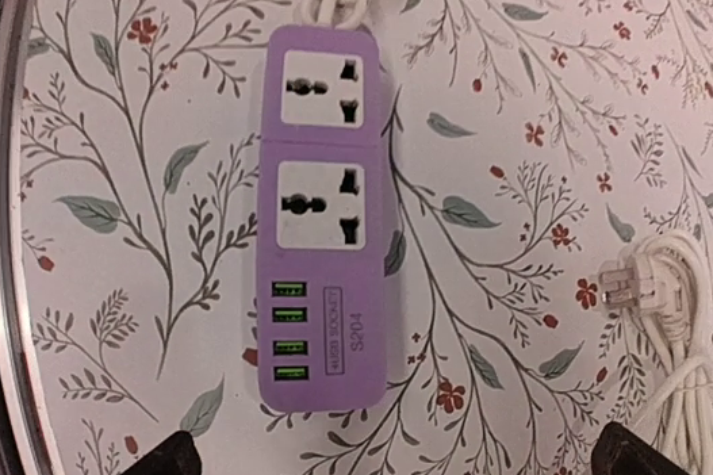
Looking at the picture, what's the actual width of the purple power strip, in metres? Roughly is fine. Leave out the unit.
0.05

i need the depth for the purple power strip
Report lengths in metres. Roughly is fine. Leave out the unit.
0.17

